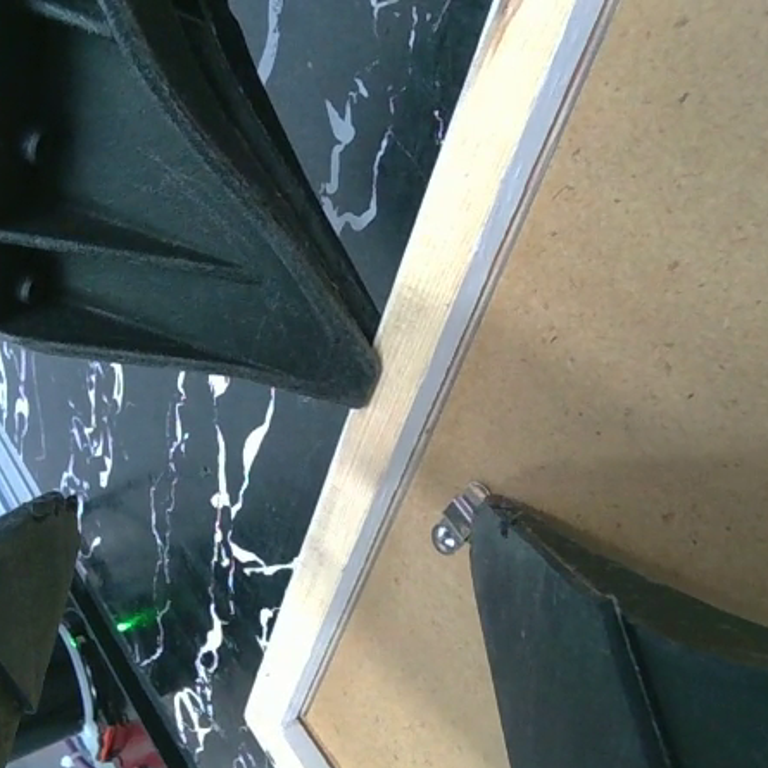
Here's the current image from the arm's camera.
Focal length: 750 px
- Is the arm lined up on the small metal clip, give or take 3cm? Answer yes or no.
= no
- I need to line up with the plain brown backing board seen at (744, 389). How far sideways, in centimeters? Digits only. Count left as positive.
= -7.2
